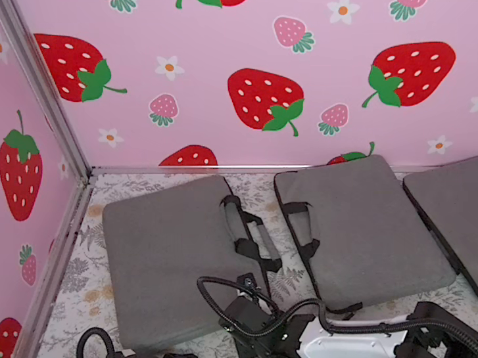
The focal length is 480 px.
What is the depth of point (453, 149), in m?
1.238
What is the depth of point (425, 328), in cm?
58.0
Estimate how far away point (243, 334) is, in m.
0.724
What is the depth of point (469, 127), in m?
1.175
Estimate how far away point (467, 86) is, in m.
1.092
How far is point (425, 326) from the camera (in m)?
0.554
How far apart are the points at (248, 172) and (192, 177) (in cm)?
14.4
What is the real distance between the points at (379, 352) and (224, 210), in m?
0.595
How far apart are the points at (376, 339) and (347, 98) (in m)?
0.688
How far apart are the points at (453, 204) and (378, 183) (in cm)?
18.3
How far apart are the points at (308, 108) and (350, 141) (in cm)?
14.8
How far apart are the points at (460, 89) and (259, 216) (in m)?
0.550
